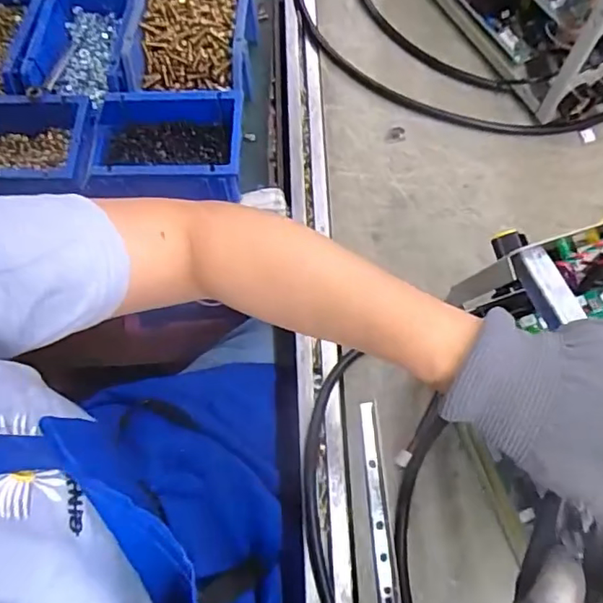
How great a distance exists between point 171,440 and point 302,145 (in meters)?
0.351

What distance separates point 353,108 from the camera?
644mm

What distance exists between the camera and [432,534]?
0.473 meters

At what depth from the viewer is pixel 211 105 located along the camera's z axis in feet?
1.803

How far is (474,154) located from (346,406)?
1.039 feet

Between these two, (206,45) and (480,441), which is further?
(206,45)

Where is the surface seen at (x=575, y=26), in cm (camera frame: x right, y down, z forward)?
(27.4, -27.5, 54.0)

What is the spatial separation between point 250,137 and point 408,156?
0.582 ft

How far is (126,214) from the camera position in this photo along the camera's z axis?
0.334 m

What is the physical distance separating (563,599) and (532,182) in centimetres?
45.3

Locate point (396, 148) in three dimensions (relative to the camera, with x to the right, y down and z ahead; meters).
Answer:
(0.109, -0.174, 0.621)

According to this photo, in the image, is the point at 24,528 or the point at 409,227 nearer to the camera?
the point at 24,528

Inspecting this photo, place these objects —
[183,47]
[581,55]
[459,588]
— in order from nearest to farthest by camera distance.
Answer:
[459,588], [581,55], [183,47]

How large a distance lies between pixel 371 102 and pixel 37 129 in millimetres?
366

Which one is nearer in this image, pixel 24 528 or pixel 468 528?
pixel 24 528

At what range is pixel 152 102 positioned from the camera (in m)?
0.554

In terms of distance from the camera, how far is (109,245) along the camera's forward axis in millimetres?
298

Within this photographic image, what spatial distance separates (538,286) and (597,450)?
104 millimetres

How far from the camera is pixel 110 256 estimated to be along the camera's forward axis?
0.979 feet

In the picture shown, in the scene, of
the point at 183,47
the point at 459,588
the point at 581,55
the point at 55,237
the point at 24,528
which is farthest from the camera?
the point at 183,47

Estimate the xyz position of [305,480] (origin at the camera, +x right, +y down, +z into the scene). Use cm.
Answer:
(0.4, 16.4, 50.4)

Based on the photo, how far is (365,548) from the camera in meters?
0.467

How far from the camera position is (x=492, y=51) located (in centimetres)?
63.9
